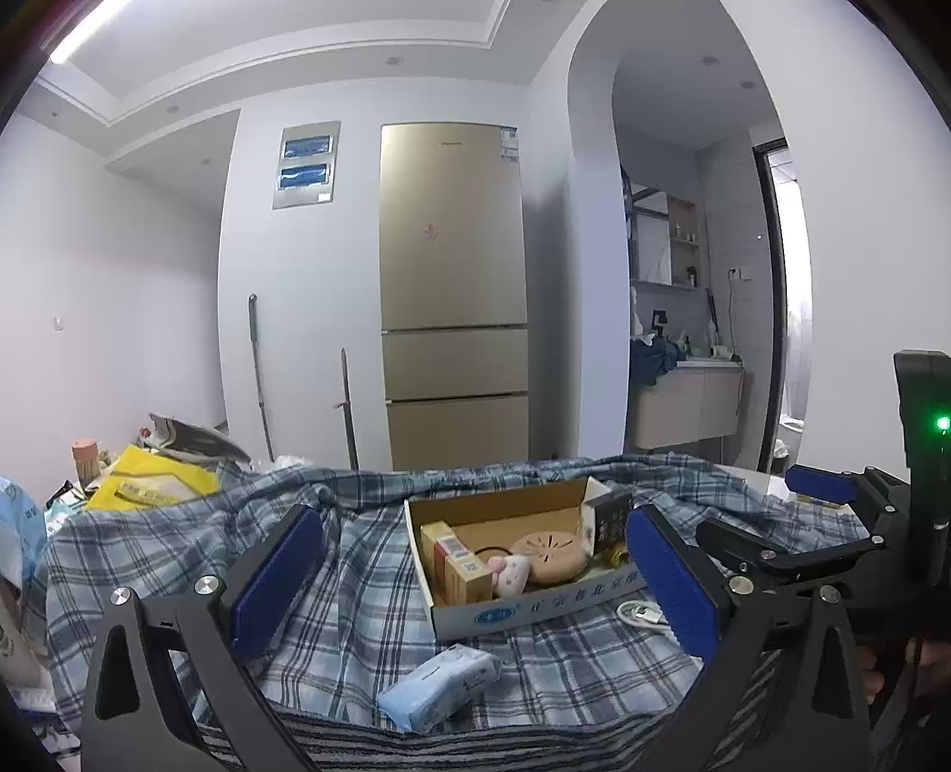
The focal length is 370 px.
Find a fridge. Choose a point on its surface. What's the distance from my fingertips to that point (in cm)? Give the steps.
Where the fingertips would meet: at (474, 496), depth: about 13.1 cm
Fridge: at (450, 183), depth: about 114.7 cm
Forward = object depth - fingertip depth = 114.7 - 13.1 = 101.6 cm
Right of the fingertips: about -8.7 cm
Down from the fingertips: about -81.6 cm
Total distance = sqrt(forward^2 + right^2 + down^2) = sqrt(101.6^2 + (-8.7)^2 + (-81.6)^2) = 130.6 cm
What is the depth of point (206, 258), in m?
2.635
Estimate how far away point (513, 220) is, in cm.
121.7
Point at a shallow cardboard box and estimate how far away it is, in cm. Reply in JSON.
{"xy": [500, 518], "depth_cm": 42.9}
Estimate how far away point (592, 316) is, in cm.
141.0
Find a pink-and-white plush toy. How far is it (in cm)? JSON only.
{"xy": [510, 572], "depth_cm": 28.6}
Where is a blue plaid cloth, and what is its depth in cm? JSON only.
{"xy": [358, 631], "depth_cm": 23.8}
